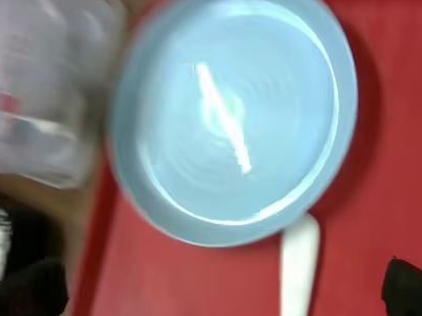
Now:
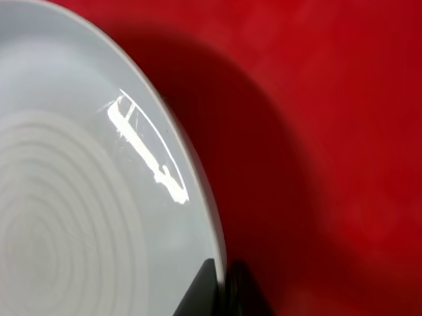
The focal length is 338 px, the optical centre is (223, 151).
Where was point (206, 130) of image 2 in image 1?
[363, 119]
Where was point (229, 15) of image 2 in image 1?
[400, 61]
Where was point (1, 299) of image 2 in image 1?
[190, 178]
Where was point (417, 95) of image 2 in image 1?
out of view
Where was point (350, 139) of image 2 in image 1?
out of view
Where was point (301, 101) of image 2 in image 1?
out of view
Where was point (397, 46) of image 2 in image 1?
out of view
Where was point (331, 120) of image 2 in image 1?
out of view
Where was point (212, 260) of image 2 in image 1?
on the gripper
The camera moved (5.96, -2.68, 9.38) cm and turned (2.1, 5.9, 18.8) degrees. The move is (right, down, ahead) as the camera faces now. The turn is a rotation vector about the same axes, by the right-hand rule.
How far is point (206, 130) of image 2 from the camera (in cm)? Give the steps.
Match in image 1: (363, 119)
Lens distortion: small
Without the rotation = (363, 119) rotated by (-2.1, -5.9, -18.8) degrees = (309, 96)
Shift in x = 309 - 206 = 103 px
Pixels from centre = 309 - 223 = 86 px
Depth = (focal length · move right - pixels from centre · move ahead) / shift = (338 · 5.96 - 86 · 9.38) / 103 = (2014.48 - 806.68) / 103 = 1207.8 / 103 = 11.7 cm
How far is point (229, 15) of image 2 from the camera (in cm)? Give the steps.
Match in image 1: (400, 61)
Lens distortion: small
Without the rotation = (400, 61) rotated by (-2.1, -5.9, -18.8) degrees = (323, 34)
Shift in x = 323 - 229 = 94 px
Pixels from centre = 323 - 223 = 100 px
Depth = (focal length · move right - pixels from centre · move ahead) / shift = (338 · 5.96 - 100 · 9.38) / 94 = (2014.48 - 938) / 94 = 1076.48 / 94 = 11.5 cm
